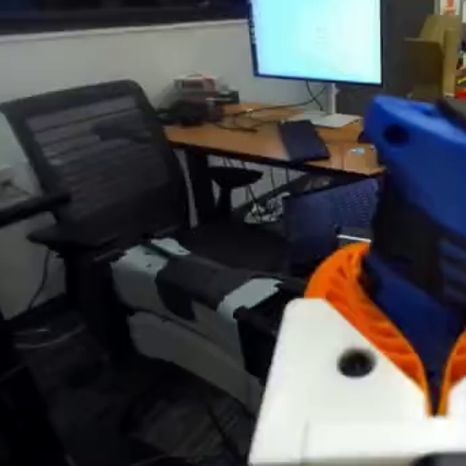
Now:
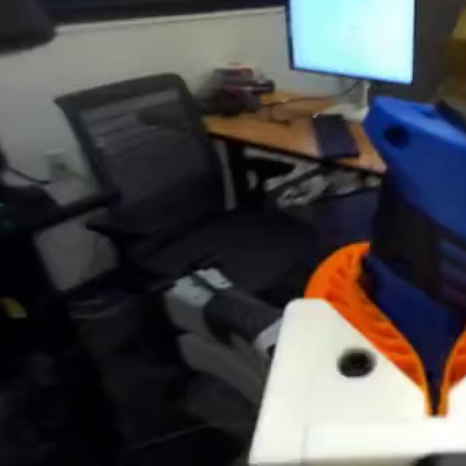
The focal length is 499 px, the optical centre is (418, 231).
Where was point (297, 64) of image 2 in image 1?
[262, 71]
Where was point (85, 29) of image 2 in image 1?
[32, 37]
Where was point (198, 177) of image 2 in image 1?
[158, 188]
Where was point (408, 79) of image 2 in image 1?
[377, 81]
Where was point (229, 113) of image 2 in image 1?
[191, 123]
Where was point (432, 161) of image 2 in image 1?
moved
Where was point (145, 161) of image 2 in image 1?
[100, 171]
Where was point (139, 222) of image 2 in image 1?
[94, 233]
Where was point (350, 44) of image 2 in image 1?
[316, 47]
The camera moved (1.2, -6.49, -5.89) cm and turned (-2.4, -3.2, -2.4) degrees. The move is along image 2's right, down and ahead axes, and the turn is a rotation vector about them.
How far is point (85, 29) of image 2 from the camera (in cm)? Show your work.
In image 1: (32, 37)
Lens distortion: small
With the camera's turn undone = (32, 37) rotated by (2.4, 3.2, 2.4) degrees = (77, 6)
Shift in y = 6 - 29 = -23 px
Pixels from centre = 6 - 231 = -225 px
Depth = (focal length · move down - pixels from centre · move ahead) / shift = (499 · (-6.49) - (-225) · (-5.89)) / (-23) = (-3238.51 - 1325.25) / (-23) = -4563.76 / (-23) = 198.4 cm
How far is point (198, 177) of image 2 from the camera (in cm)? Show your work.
In image 1: (158, 188)
Lens distortion: small
With the camera's turn undone = (158, 188) rotated by (2.4, 3.2, 2.4) degrees = (194, 158)
Shift in y = 158 - 177 = -19 px
Pixels from centre = 158 - 231 = -73 px
Depth = (focal length · move down - pixels from centre · move ahead) / shift = (499 · (-6.49) - (-73) · (-5.89)) / (-19) = (-3238.51 - 429.97) / (-19) = -3668.48 / (-19) = 193.1 cm
